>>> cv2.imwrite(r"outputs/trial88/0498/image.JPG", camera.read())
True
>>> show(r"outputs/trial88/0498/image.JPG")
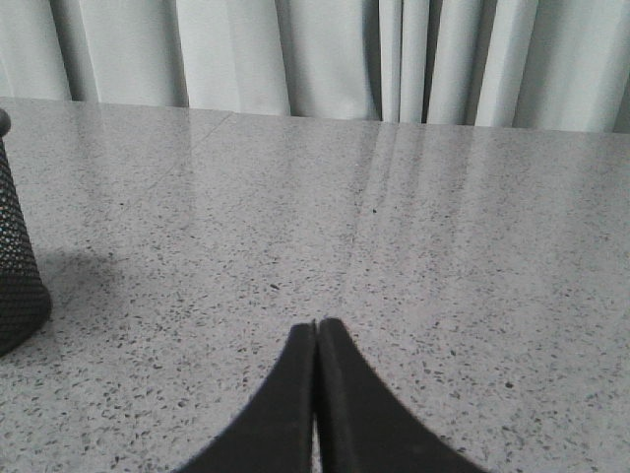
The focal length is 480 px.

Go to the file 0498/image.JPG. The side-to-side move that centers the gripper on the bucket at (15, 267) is 14 centimetres left.
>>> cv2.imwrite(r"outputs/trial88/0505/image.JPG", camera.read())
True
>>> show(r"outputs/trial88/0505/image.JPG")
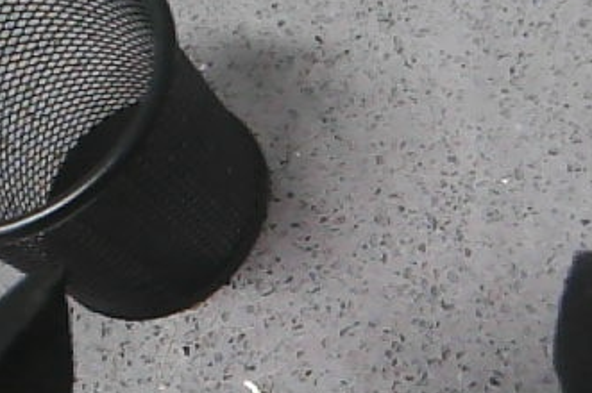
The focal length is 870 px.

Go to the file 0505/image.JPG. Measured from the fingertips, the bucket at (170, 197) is 12 centimetres away.
